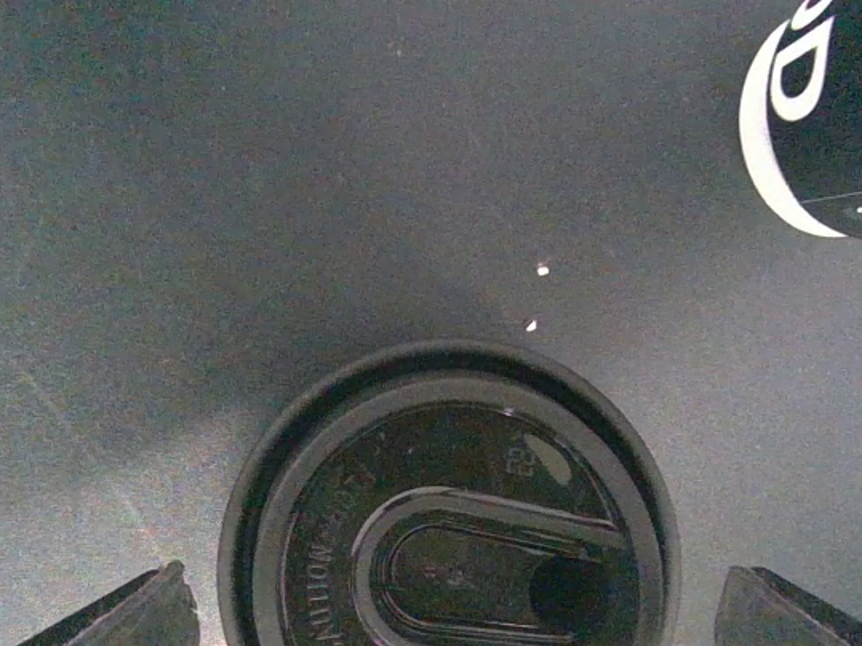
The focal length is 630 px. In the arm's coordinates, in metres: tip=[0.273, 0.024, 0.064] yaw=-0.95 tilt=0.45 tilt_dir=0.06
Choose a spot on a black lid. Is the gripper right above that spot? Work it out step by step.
Black lid: pixel (448, 552)
Going straight down, the gripper lands at: (437, 571)
Gap right in the image: about 0.002 m
Gap up in the image: about 0.003 m
Image right, in the arm's axes = (cos(yaw), sin(yaw)) = (cos(-0.95), sin(-0.95)) = (0.582, -0.813)
Image up, in the arm's axes = (-sin(yaw), cos(yaw)) = (0.813, 0.582)
Move = gap right * image right + gap up * image up = 0.002 * (0.582, -0.813) + 0.003 * (0.813, 0.582) = (0.004, 0.000) m
Goal = tip + move = (0.273, 0.024) + (0.004, 0.000) = (0.277, 0.024) m
Distance to move = sqrt(0.004^2 + 0.000^2) = 0.004 m
Lined up (within 0.02 m)? 0.004 < 0.02, so yes
